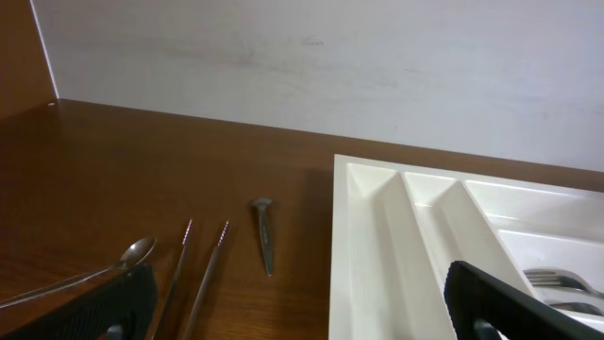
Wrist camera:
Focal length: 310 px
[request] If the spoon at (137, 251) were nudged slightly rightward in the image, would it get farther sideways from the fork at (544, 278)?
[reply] No
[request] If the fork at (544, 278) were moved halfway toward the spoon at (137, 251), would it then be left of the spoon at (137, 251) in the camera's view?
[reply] No
